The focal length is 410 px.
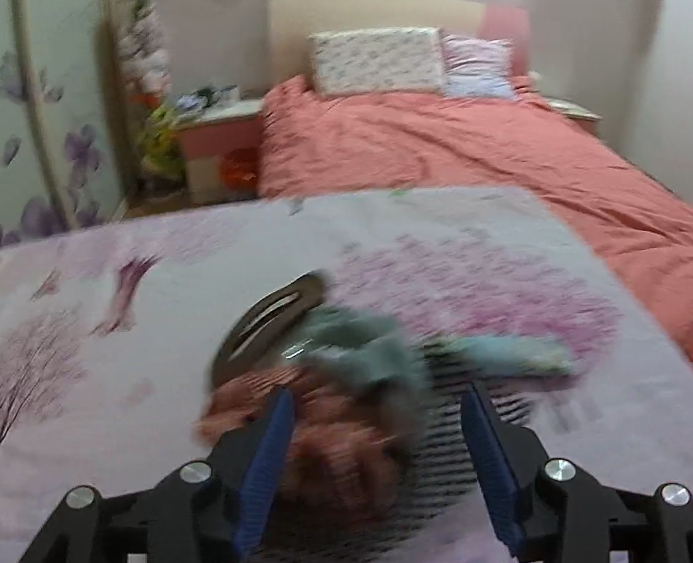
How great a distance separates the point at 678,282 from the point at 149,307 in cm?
96.8

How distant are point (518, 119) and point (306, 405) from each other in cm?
177.0

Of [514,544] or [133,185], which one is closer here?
[514,544]

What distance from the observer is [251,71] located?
187.7 cm

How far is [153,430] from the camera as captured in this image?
20.3 cm

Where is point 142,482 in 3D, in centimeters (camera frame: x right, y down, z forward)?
(-11.0, 10.3, 17.7)

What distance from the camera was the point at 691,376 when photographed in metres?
0.214

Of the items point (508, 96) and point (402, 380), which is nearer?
point (402, 380)

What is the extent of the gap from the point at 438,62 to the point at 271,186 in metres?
1.242

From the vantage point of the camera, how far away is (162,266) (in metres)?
0.328

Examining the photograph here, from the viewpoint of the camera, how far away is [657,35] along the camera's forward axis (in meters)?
1.817

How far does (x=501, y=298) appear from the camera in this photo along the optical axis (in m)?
0.289

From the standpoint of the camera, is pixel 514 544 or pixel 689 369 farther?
pixel 689 369

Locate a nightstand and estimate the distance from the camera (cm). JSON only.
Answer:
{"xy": [223, 129], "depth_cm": 172.1}

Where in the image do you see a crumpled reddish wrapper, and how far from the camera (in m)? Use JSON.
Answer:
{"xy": [342, 447], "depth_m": 0.139}

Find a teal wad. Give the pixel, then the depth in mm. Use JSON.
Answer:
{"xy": [369, 355], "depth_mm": 191}

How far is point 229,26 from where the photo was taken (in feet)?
5.609

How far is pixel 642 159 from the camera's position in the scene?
2298 mm

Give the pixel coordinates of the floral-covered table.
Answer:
(17,394)

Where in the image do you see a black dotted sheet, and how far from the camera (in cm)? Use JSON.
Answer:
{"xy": [435, 500], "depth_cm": 16.4}

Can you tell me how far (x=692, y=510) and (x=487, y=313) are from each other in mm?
233

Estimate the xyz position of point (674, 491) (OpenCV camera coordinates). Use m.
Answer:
(0.065, 0.042, 0.053)

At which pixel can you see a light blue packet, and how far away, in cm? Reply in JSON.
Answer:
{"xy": [514, 358], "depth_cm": 22.4}
